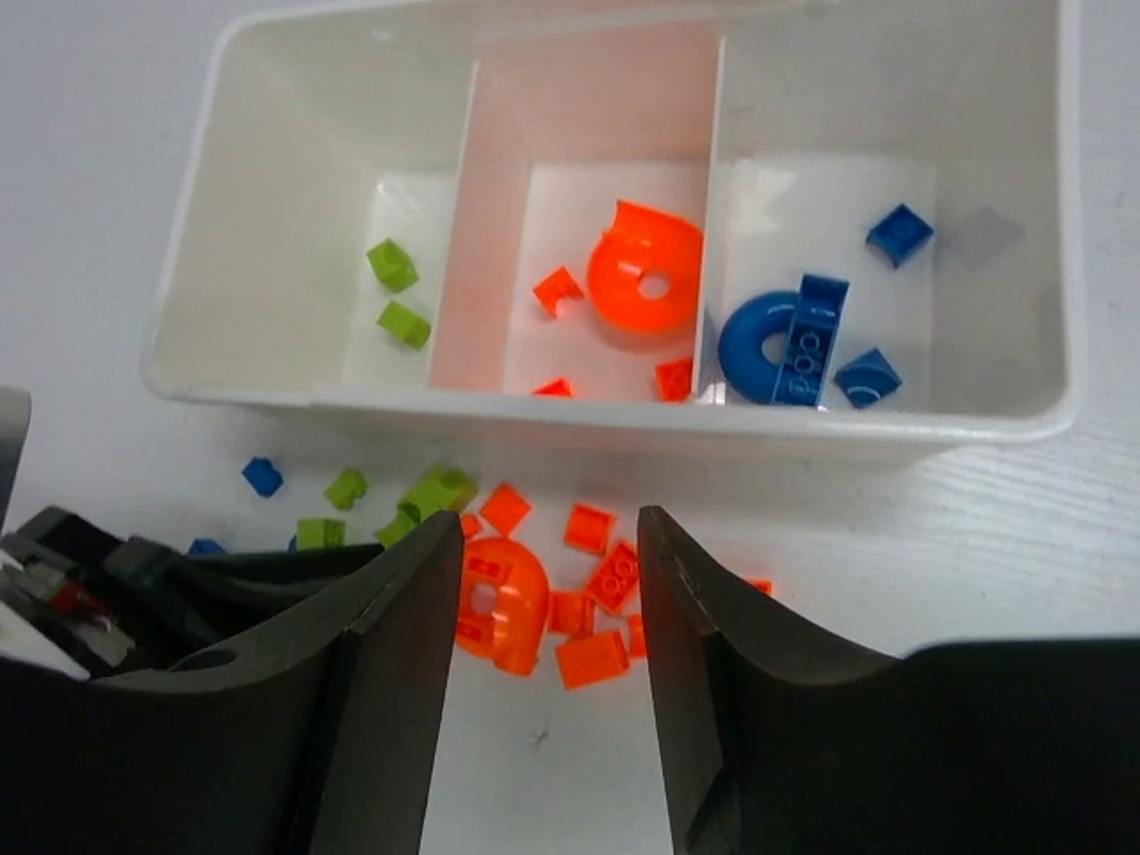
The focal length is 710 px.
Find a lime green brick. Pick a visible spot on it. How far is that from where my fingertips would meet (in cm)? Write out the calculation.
Where the fingertips would meet: at (548, 523), depth ≈ 14.9 cm
Lime green brick: at (350, 485), depth ≈ 29.7 cm
Ahead = object depth − fingertip depth = 29.7 − 14.9 = 14.8 cm
Right of the fingertips ≈ -8.9 cm
Down from the fingertips ≈ 0.3 cm
Total distance = √(ahead² + right² + down²) = √(14.8² + (-8.9)² + 0.3²) = 17.3 cm
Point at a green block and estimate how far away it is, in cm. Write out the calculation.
Location: (389, 259)
Opposite edges: (379, 244), (405, 288)
Apparent span = √((405 − 379)² + (288 − 244)²) = 51 px
Actual span ≈ 2.2 cm
Depth = focal length × actual span ÷ apparent span = 710 × 2.2 ÷ 51 = 30.6 cm
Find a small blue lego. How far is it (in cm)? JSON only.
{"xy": [259, 471], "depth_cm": 30.9}
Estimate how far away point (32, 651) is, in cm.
15.6
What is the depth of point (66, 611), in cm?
16.5
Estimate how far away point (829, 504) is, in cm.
25.2
